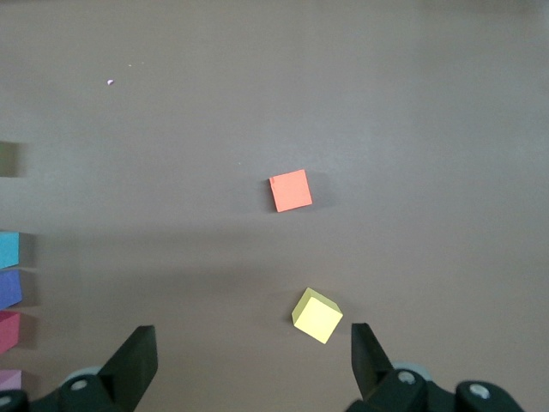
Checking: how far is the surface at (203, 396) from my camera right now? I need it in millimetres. Around 624 millimetres
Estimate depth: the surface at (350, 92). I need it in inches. Around 23.7 inches
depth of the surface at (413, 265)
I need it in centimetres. Around 62.3 centimetres
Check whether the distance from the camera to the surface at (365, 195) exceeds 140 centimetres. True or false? False
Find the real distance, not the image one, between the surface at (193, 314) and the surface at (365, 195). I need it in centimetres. Around 38.9 centimetres
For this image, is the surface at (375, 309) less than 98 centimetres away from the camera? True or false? True
